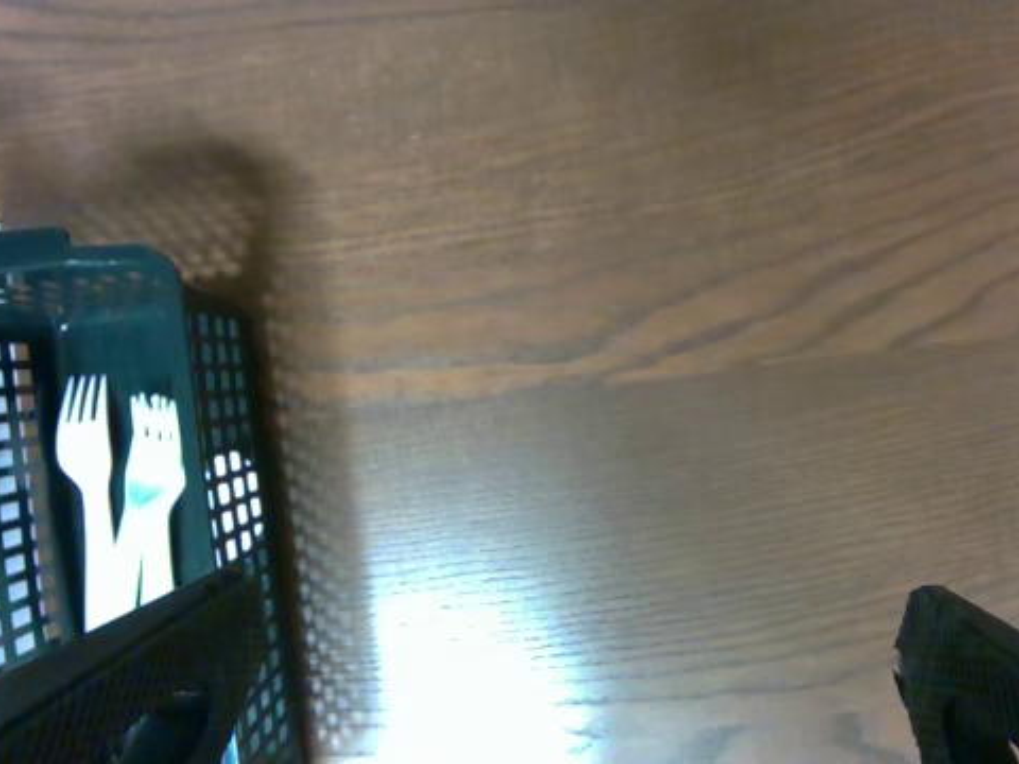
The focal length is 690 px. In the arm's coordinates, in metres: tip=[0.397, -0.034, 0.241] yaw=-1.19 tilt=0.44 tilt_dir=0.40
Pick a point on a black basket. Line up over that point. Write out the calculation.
Black basket: at (32, 308)
Going straight down, the gripper lands at: (581, 453)
Offset right in the picture ≈ -0.255 m
Offset up in the picture ≈ 0.069 m
Picture right, in the arm's axes = (cos(yaw), sin(yaw)) = (cos(-1.19), sin(-1.19)) = (0.372, -0.928)
Picture up, in the arm's axes = (-sin(yaw), cos(yaw)) = (0.928, 0.372)
Move = offset right × picture right + offset up × picture up = -0.255 × (0.372, -0.928) + 0.069 × (0.928, 0.372) = (-0.031, 0.262) m
New position = tip + move = (0.397, -0.034) + (-0.031, 0.262) = (0.366, 0.228) m
Distance to move = √((-0.031)² + 0.262²) = 0.264 m
Lined up already (within 0.02 m)? 0.264 ≥ 0.02, so no
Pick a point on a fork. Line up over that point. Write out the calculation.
Fork: at (83, 421)
Going straight down, the gripper lands at: (581, 453)
Offset right in the picture ≈ -0.248 m
Offset up in the picture ≈ 0.015 m
Picture right, in the arm's axes = (cos(yaw), sin(yaw)) = (cos(-1.19), sin(-1.19)) = (0.372, -0.928)
Picture up, in the arm's axes = (-sin(yaw), cos(yaw)) = (0.928, 0.372)
Move = offset right × picture right + offset up × picture up = -0.248 × (0.372, -0.928) + 0.015 × (0.928, 0.372) = (-0.078, 0.236) m
New position = tip + move = (0.397, -0.034) + (-0.078, 0.236) = (0.319, 0.202) m
Distance to move = √((-0.078)² + 0.236²) = 0.249 m
Lined up already (within 0.02 m)? 0.249 ≥ 0.02, so no
